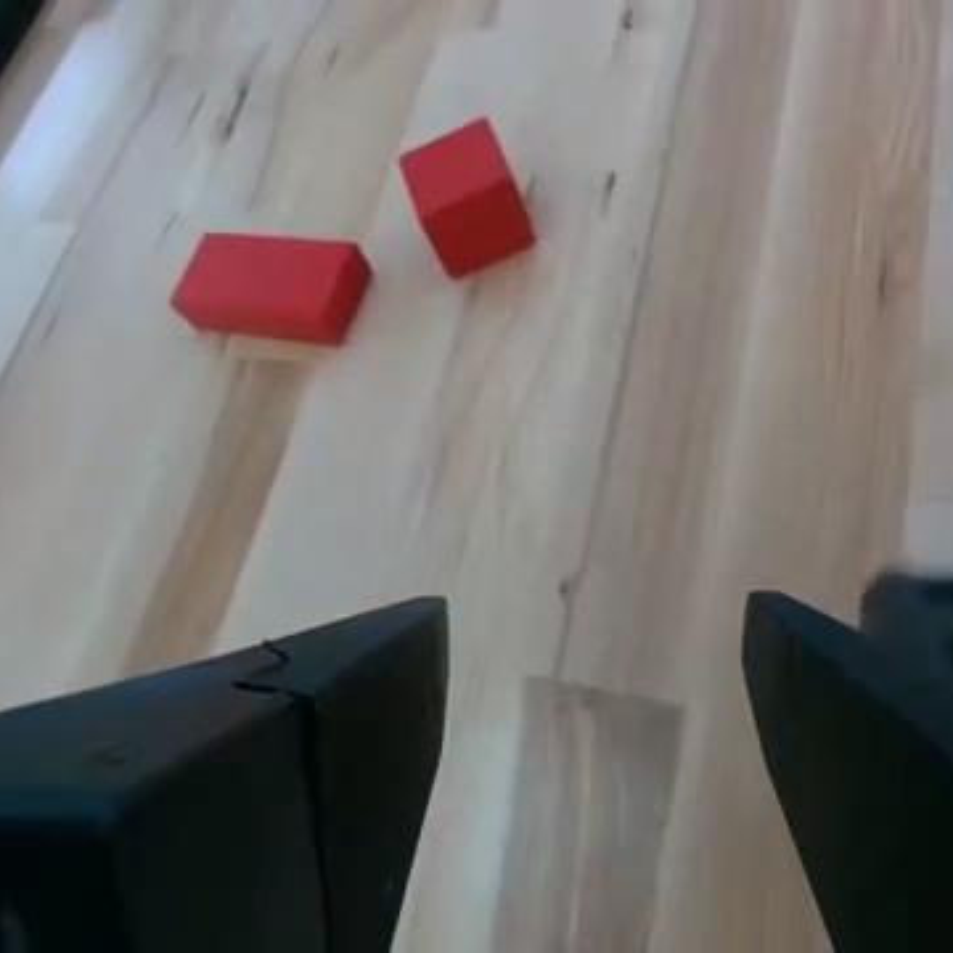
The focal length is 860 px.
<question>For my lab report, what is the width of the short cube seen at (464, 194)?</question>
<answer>Around 30 millimetres</answer>
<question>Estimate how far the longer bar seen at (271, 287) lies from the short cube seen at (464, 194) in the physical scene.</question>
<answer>Around 71 millimetres</answer>
